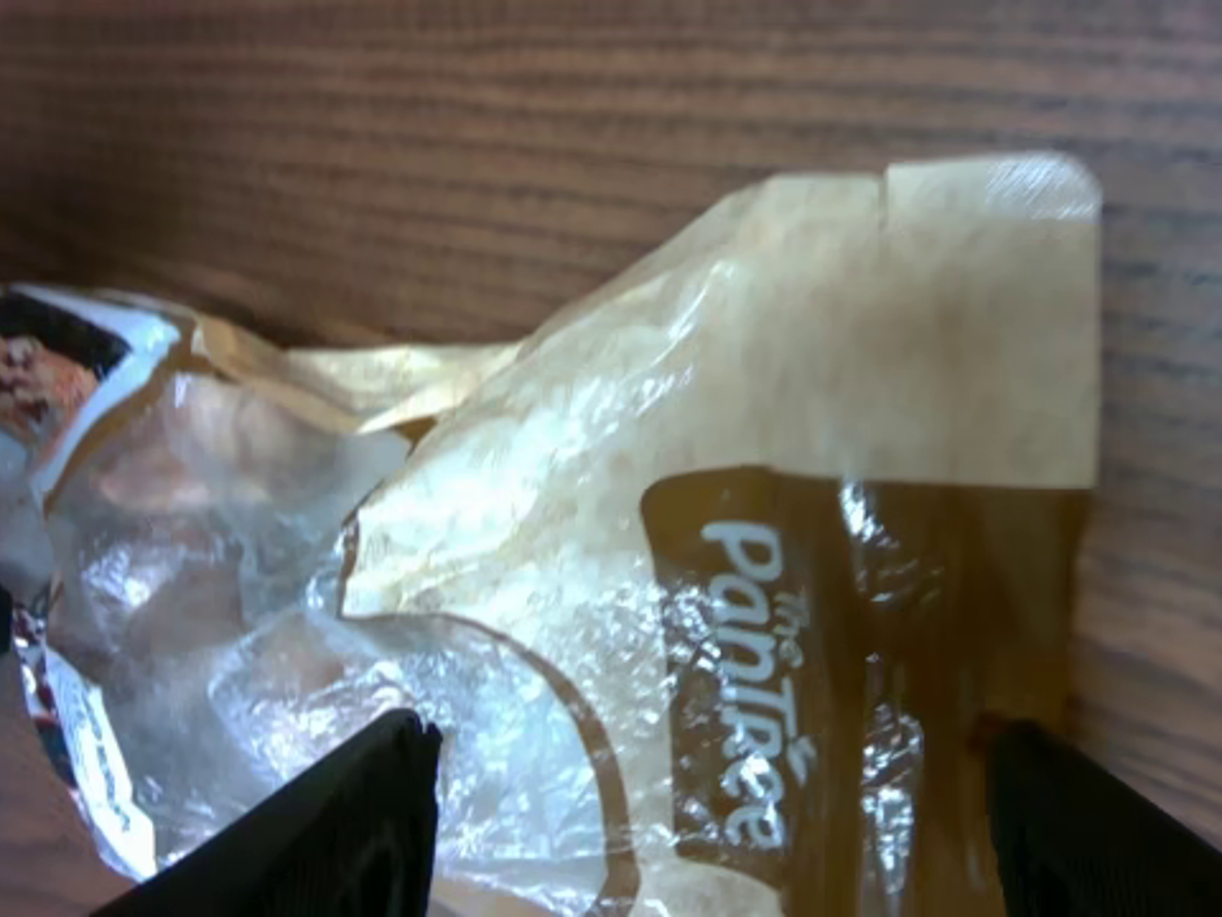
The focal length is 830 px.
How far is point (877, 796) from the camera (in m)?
0.133
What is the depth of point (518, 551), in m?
0.140
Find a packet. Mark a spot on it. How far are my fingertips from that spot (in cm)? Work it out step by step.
Where the fingertips would meet: pixel (732, 758), depth ~ 9.5 cm
Packet: pixel (698, 564), depth ~ 13.4 cm
Ahead = object depth - fingertip depth = 13.4 - 9.5 = 3.9 cm
Right of the fingertips ~ -0.5 cm
Down from the fingertips ~ -1.7 cm
Distance = sqrt(ahead**2 + right**2 + down**2) = sqrt(3.9**2 + (-0.5)**2 + (-1.7)**2) = 4.3 cm
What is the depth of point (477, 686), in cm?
14.3
